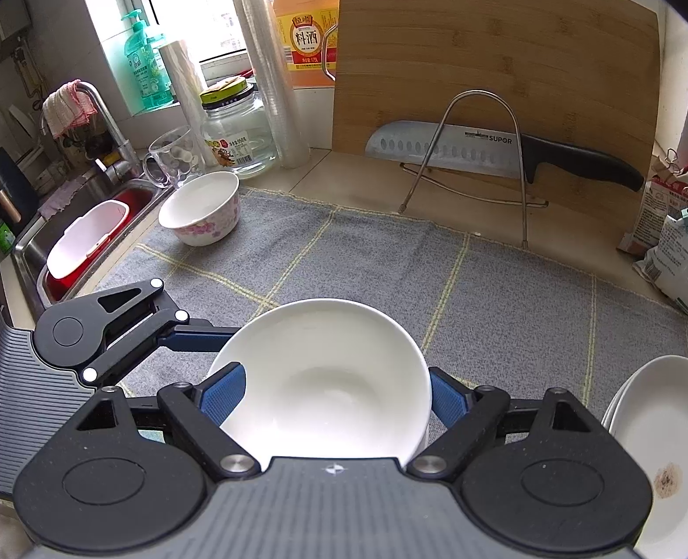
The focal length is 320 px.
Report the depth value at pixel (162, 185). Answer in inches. Maybe 19.1 in.
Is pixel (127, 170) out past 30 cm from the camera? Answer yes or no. yes
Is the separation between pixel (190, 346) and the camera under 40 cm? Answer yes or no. yes
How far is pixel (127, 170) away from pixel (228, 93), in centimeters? ~37.6 cm
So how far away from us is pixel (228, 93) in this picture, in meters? 0.382 m from the camera.
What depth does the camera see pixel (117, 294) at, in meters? Depth: 0.148 m.
